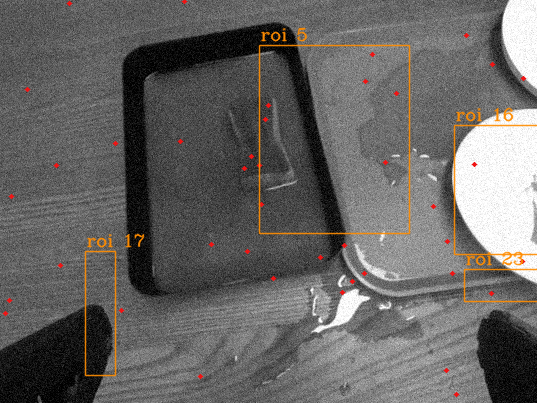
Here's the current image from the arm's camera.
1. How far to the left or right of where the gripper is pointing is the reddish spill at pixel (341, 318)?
Estimate: 0.041 m right.
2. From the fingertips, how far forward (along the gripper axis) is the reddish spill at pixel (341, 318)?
0.184 m from the fingertips.
